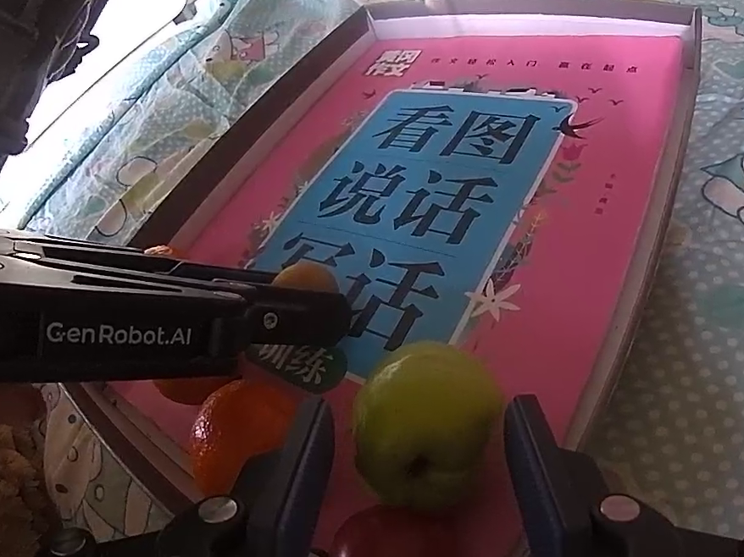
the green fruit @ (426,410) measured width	4cm
